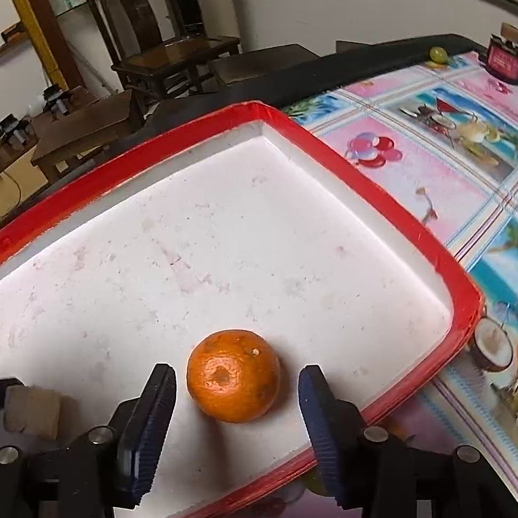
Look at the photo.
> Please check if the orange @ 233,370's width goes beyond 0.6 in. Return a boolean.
True
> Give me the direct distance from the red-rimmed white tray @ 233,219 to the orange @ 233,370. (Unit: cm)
That's roughly 10.4 cm.
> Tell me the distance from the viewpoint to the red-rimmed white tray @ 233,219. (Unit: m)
Its depth is about 0.192 m.
